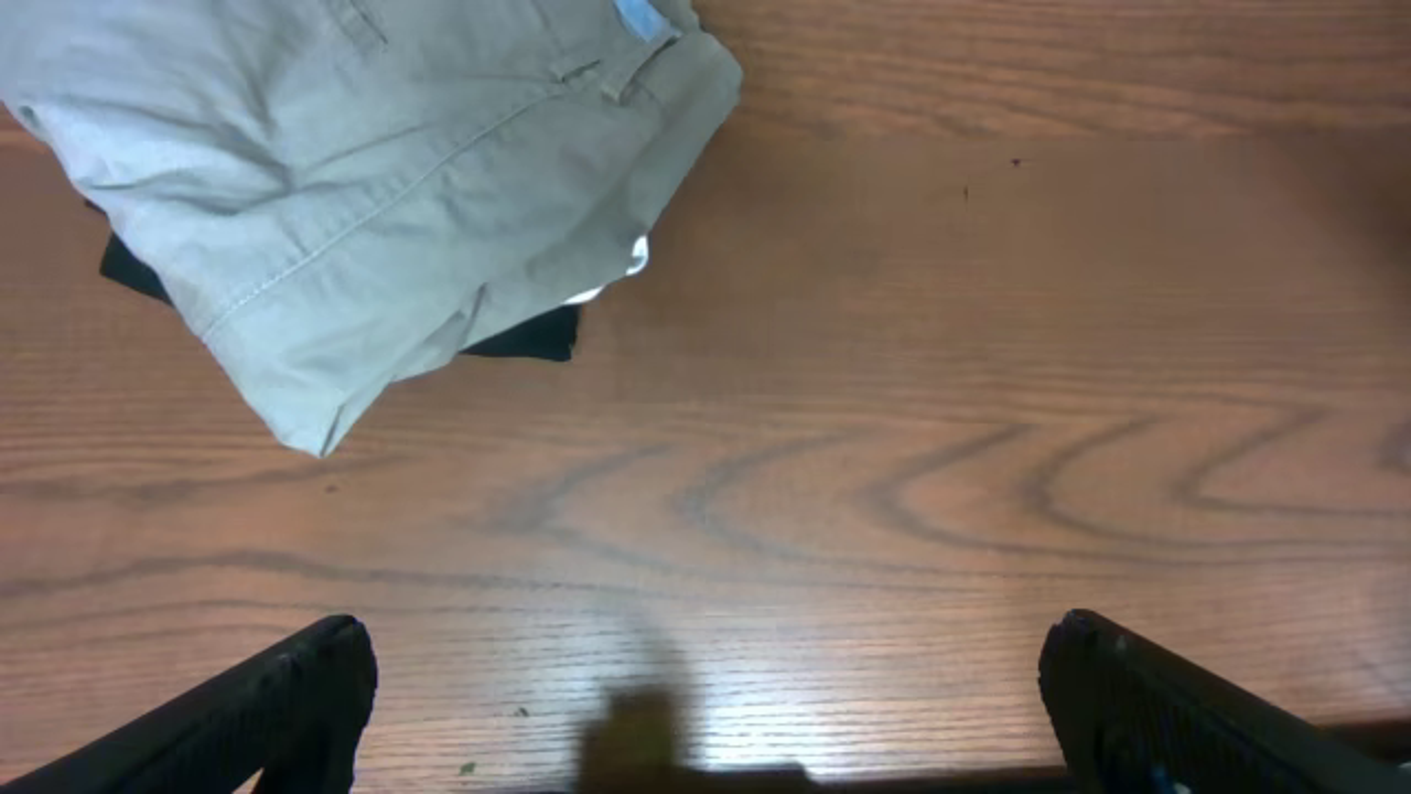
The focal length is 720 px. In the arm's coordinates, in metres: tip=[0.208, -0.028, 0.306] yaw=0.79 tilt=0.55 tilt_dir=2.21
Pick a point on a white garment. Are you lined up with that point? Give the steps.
White garment: pixel (380, 168)
Where the gripper would land: (656, 506)
Offset right in the picture: about -0.113 m
Offset up in the picture: about 0.138 m
Picture right, in the arm's axes = (cos(yaw), sin(yaw)) = (cos(0.79), sin(0.79)) = (0.704, 0.710)
Picture up, in the arm's axes = (-sin(yaw), cos(yaw)) = (-0.710, 0.704)
Move = offset right * picture right + offset up * picture up = -0.113 * (0.704, 0.710) + 0.138 * (-0.710, 0.704) = (-0.178, 0.017) m
Goal = tip + move = (0.208, -0.028) + (-0.178, 0.017) = (0.030, -0.011) m
Length of the move = sqrt((-0.178)^2 + 0.017^2) = 0.179 m
Lined up (within 0.02 m)? 0.179 >= 0.02, so no
